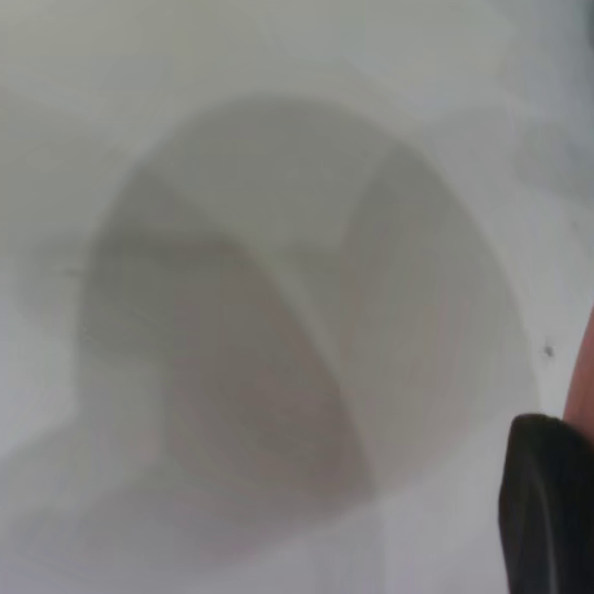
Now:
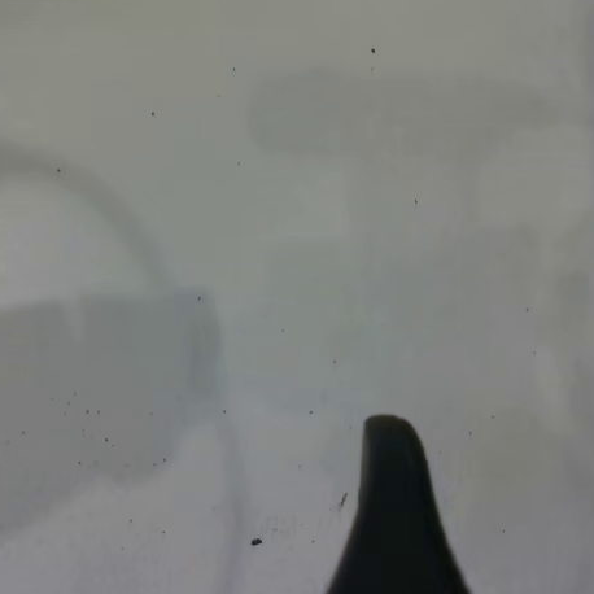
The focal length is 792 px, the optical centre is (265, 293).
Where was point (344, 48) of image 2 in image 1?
[38, 242]
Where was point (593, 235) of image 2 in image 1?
[405, 447]
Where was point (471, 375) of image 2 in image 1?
out of view
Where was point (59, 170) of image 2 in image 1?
out of view
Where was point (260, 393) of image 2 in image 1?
out of view
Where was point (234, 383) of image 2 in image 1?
out of view
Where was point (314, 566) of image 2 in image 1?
out of view
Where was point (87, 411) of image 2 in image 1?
out of view
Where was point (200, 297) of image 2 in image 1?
out of view
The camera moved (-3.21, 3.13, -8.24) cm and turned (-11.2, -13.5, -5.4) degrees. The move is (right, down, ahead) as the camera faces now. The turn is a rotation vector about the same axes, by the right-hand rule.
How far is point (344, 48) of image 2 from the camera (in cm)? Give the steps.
Match in image 1: (38, 242)
Lens distortion: small
With the camera's turn undone = (38, 242) rotated by (11.2, 13.5, 5.4) degrees = (240, 74)
Parallax in x = 240 − 344 = -104 px
Pixels from centre = 240 − 265 = -25 px
Depth = (focal length × move right − pixels from centre × move ahead) ÷ parallax = (792 × (-3.21) − (-25) × (-8.24)) ÷ (-104) = (-2542.32 − 206) ÷ (-104) = -2748.32 ÷ (-104) = 26.4 cm
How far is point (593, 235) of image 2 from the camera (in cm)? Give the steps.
Match in image 1: (405, 447)
Lens distortion: small
With the camera's turn undone = (405, 447) rotated by (11.2, 13.5, 5.4) degrees = (596, 317)
Parallax in y = 317 − 235 = 82 px
Pixels from centre = 317 − 293 = 24 px
Depth = (focal length × move down − pixels from centre × move ahead) ÷ parallax = (792 × 3.13 − 24 × (-8.24)) ÷ 82 = (2478.96 − (-197.76)) ÷ 82 = 2676.72 ÷ 82 = 32.6 cm
